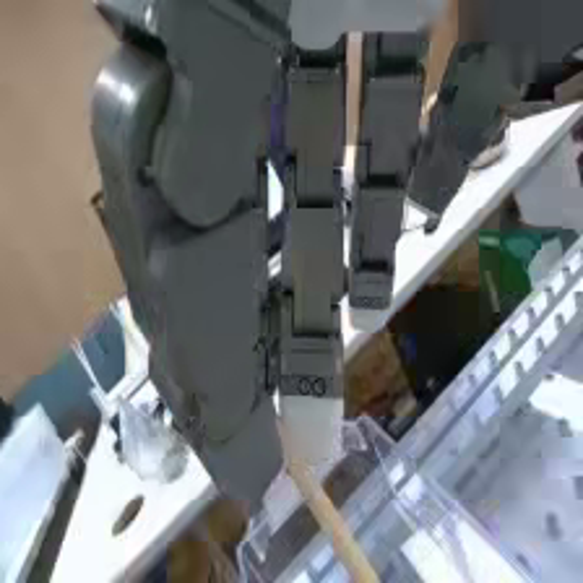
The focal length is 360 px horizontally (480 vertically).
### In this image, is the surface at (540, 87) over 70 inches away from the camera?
Yes.

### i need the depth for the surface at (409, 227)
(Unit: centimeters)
77.7 centimeters.

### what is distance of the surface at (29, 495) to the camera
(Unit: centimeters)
83.8 centimeters.

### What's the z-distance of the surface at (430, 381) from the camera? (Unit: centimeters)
105.9 centimeters.

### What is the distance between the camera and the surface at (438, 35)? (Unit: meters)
3.032 meters.

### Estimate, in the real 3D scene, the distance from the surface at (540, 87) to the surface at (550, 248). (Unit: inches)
68.3 inches.

